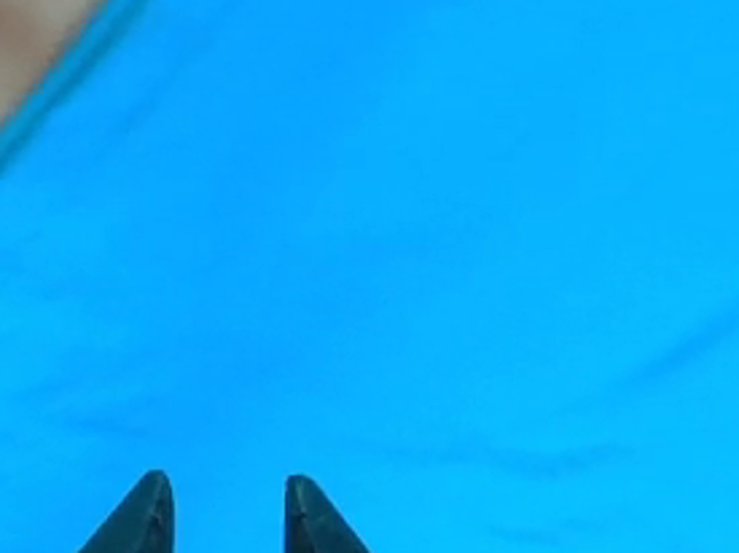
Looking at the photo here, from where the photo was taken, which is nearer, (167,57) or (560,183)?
(167,57)

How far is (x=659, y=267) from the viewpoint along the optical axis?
26.0 centimetres

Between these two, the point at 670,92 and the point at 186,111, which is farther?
the point at 670,92

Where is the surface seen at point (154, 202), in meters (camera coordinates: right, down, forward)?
(-0.041, -0.014, 0.198)

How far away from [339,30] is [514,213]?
6.1 cm

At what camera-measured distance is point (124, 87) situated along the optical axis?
18.5 centimetres

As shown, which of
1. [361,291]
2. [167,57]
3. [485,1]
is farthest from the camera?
[361,291]

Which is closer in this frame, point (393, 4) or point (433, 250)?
point (393, 4)

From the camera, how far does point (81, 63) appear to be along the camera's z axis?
0.589ft

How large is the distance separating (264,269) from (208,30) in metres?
0.051

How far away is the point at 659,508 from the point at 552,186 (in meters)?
0.122

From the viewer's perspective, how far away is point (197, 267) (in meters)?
0.208

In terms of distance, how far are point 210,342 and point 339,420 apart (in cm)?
4.2

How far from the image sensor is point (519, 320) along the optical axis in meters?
0.251

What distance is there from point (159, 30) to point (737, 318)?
0.561ft

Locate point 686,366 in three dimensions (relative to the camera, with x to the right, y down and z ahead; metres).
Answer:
(0.081, 0.024, 0.283)

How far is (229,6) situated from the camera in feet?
0.610

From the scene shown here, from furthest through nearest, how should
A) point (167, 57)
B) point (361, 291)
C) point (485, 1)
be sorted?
point (361, 291) → point (485, 1) → point (167, 57)

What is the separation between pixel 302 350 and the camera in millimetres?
229

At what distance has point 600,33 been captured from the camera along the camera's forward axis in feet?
0.725

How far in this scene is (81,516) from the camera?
0.227m

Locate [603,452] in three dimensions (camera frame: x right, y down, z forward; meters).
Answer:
(0.062, 0.047, 0.287)

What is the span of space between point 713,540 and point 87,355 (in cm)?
21.1
